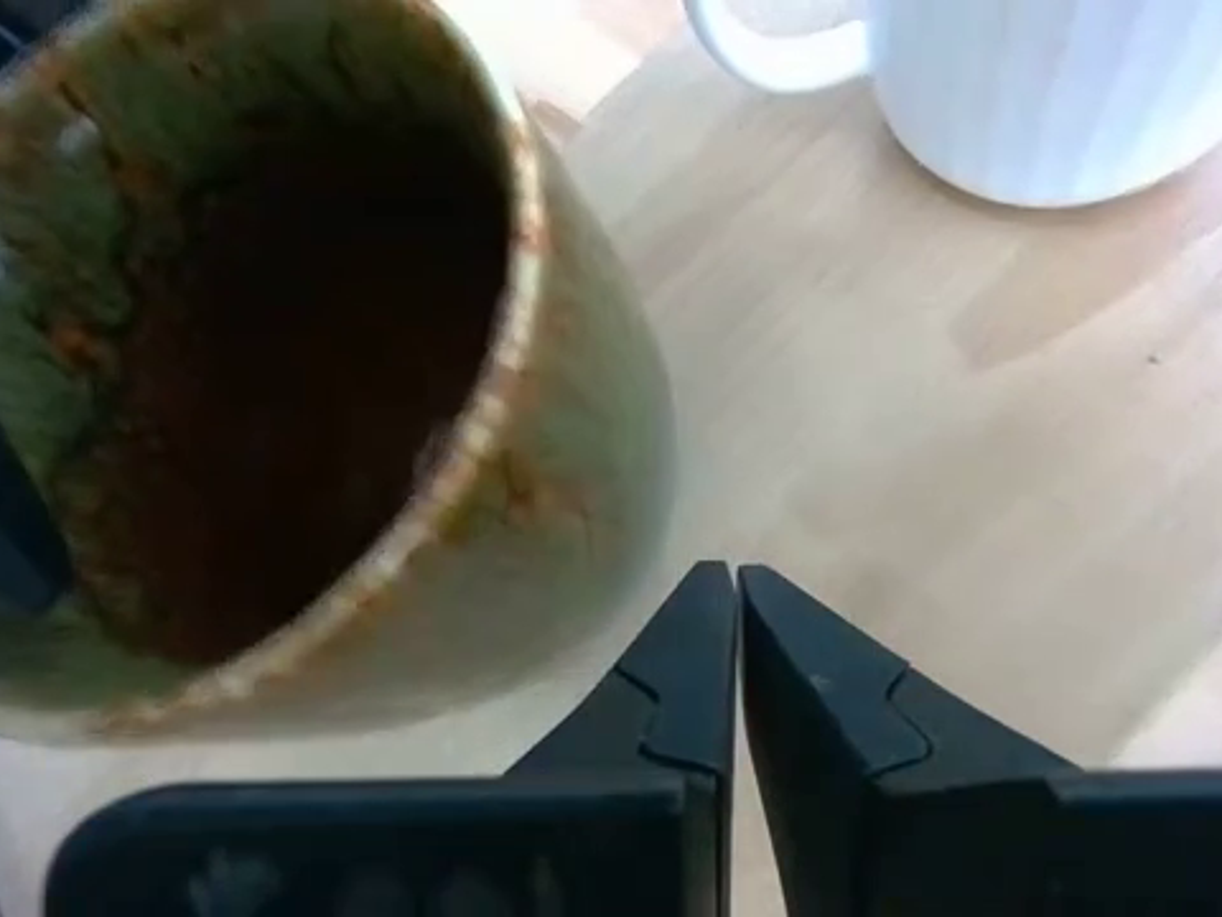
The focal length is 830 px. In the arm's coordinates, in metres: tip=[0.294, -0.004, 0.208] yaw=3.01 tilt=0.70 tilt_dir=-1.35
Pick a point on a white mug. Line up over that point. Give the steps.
White mug: at (1060, 100)
Going straight down, the gripper lands at: (824, 642)
Gap right in the image ~ 0.052 m
Gap up in the image ~ 0.093 m
Image right, in the arm's axes = (cos(yaw), sin(yaw)) = (cos(3.01), sin(3.01)) = (-0.991, 0.131)
Image up, in the arm's axes = (-sin(yaw), cos(yaw)) = (-0.131, -0.991)
Move = gap right * image right + gap up * image up = 0.052 * (-0.991, 0.131) + 0.093 * (-0.131, -0.991) = (-0.064, -0.085) m
New position = tip + move = (0.294, -0.004) + (-0.064, -0.085) = (0.230, -0.089) m
Distance to move = sqrt((-0.064)**2 + (-0.085)**2) = 0.106 m
Already lined up (within 0.02 m)? 0.106 >= 0.02, so no
